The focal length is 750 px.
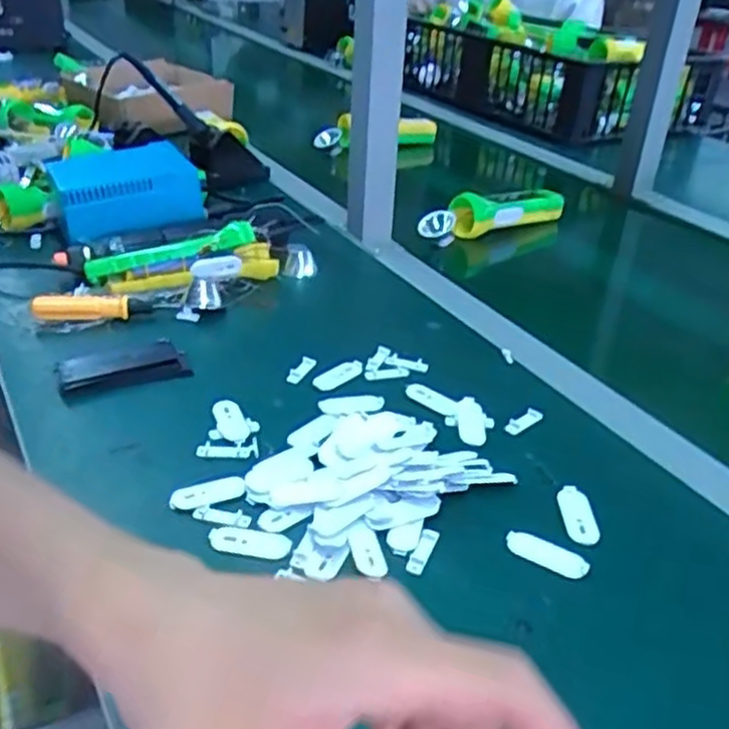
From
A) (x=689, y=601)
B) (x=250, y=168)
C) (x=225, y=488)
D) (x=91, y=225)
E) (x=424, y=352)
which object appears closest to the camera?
(x=689, y=601)

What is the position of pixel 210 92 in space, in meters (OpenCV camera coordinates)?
(-0.263, -0.464, 1.275)

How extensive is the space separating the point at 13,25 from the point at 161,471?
1687 mm

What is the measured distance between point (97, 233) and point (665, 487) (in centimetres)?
58.4

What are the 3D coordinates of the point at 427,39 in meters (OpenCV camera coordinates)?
(0.138, -0.715, 1.644)

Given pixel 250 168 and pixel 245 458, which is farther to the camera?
pixel 250 168

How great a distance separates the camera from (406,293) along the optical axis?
2.587 ft

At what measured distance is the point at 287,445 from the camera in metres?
0.543

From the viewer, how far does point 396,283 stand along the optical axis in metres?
0.807

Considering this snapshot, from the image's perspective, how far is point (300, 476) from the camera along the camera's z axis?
1.677 ft

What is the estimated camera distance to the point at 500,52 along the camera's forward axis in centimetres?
150.2

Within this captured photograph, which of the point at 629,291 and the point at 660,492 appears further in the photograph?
the point at 629,291

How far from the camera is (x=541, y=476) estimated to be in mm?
532

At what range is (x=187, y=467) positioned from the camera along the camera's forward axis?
1.720 feet

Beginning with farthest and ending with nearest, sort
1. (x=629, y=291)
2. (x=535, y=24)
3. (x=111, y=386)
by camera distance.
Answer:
(x=535, y=24), (x=629, y=291), (x=111, y=386)

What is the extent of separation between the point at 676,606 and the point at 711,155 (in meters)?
1.198

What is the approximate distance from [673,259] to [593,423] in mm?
461

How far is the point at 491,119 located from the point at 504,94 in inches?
2.10

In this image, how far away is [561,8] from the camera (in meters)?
2.114

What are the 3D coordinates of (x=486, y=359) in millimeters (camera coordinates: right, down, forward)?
(110, -4, 676)

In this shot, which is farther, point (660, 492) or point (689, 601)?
point (660, 492)

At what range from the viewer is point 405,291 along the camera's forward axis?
0.792 meters

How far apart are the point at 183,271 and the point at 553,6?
1985 millimetres
